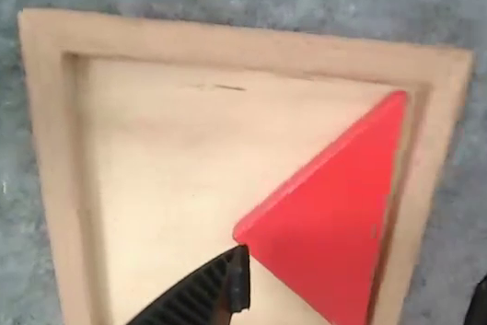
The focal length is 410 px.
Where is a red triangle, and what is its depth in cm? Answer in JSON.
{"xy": [315, 233], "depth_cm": 14.2}
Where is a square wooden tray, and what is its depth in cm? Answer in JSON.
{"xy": [169, 124], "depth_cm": 12.9}
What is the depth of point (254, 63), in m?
0.120
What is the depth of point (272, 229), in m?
0.141
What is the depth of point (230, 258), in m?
0.116
